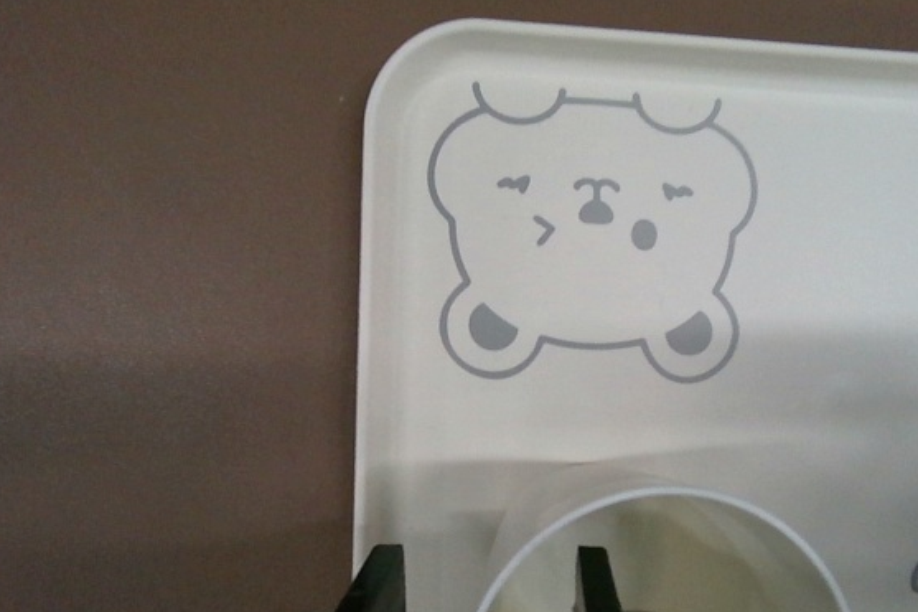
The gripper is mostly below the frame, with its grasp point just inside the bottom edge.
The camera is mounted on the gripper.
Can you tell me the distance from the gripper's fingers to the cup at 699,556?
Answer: About 7.0 cm
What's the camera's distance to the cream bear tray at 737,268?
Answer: About 20.4 cm
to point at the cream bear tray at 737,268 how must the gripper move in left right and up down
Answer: Right 7.7 cm / up 8.8 cm
